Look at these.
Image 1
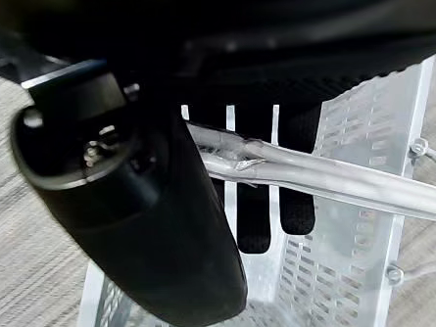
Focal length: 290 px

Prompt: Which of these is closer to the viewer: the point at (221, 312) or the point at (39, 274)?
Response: point at (221, 312)

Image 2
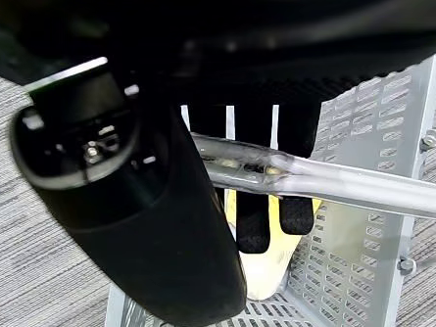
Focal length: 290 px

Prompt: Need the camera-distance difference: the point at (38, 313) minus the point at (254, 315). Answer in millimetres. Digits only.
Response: 244

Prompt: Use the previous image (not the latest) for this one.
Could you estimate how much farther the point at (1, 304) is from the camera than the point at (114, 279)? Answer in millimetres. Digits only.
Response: 548

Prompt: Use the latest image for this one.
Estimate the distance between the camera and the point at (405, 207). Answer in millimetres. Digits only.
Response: 109

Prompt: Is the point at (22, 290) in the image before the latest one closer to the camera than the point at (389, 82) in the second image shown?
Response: Nope.

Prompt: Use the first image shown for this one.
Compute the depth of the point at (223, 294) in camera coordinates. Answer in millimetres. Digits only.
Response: 80

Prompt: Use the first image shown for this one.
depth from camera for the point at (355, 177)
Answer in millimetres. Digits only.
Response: 98

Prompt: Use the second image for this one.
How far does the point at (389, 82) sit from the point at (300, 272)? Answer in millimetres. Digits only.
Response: 242

